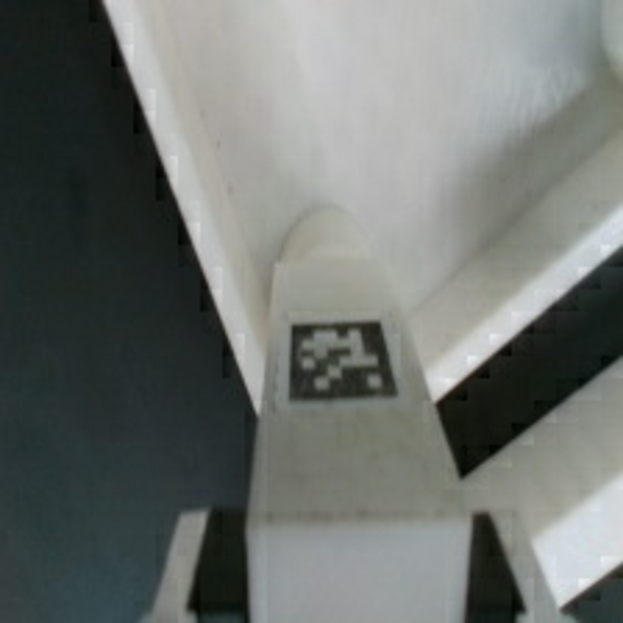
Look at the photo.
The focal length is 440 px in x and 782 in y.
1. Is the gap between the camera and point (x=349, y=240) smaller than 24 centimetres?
yep
